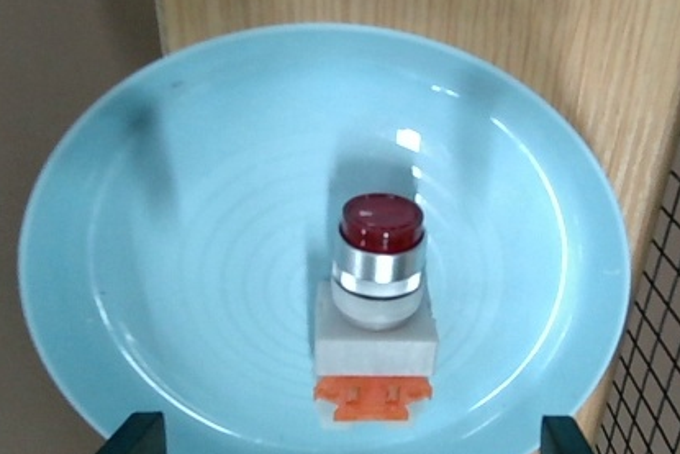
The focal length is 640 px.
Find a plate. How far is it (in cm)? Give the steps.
Pixel: (177, 286)
Edge pixels: (18, 270), (628, 270)
Apparent size = 628 - 18 = 610 px
Real size ≈ 17.9 cm
Distance from the camera = focal length * real size / apparent size = 640 * 17.9 / 610 = 18.8 cm
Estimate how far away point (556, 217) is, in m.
0.20
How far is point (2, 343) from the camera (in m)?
0.41
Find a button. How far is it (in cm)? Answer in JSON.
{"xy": [380, 286], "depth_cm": 17.8}
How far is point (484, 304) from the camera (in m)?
0.22
